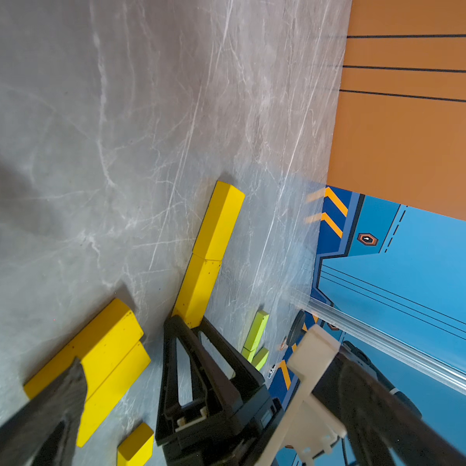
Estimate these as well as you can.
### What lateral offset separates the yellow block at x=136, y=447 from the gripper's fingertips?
left: 67 millimeters

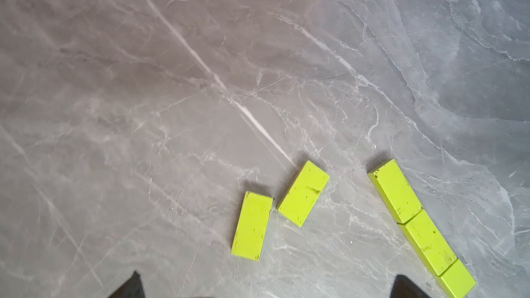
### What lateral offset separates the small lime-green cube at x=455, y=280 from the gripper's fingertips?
right: 197 millimeters

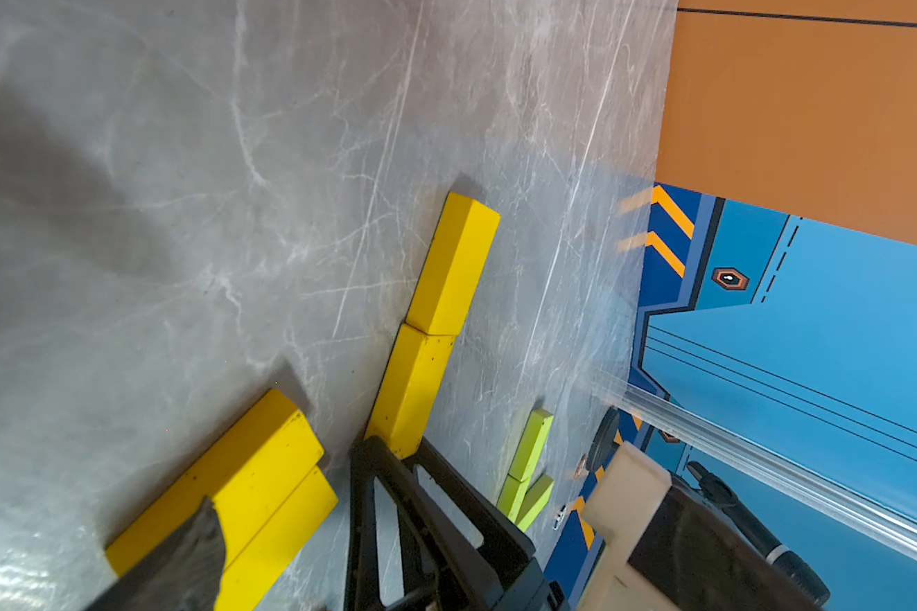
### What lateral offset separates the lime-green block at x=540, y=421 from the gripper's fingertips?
right: 81 millimeters

